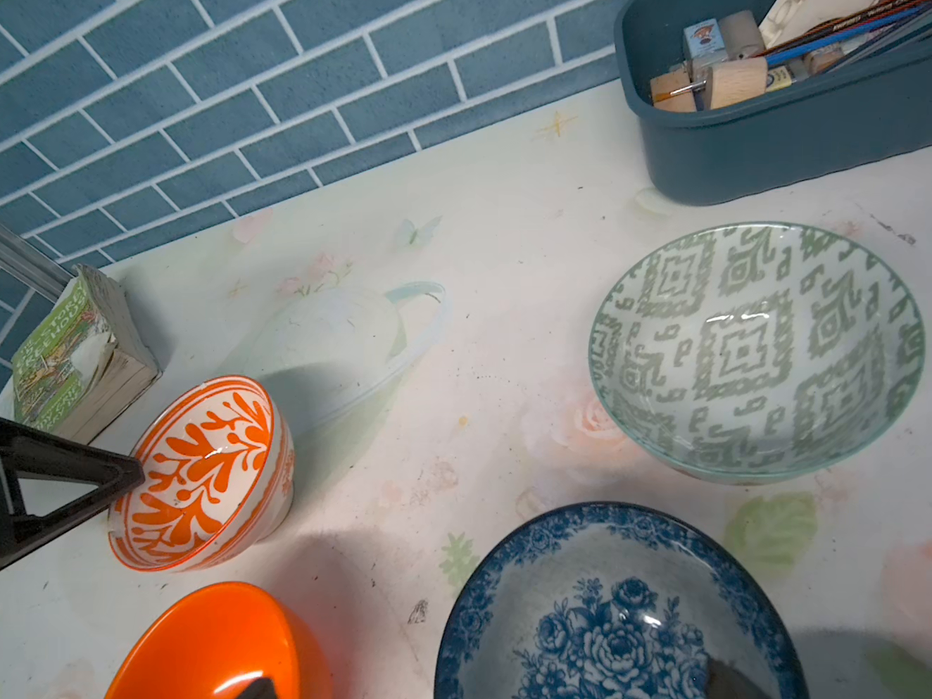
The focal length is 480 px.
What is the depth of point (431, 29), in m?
0.420
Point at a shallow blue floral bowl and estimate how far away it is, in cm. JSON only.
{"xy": [605, 601], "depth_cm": 20.4}
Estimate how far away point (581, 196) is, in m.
0.354
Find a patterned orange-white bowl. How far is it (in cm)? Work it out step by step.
Location: (210, 501)
Opposite edges: (109, 535), (287, 427)
Apparent size = sqrt((287 - 109)^2 + (535 - 427)^2) = 208 px
Actual size ≈ 11.7 cm
Depth = focal length * actual size / apparent size = 480 * 11.7 / 208 = 27.0 cm
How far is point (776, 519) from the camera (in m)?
0.211
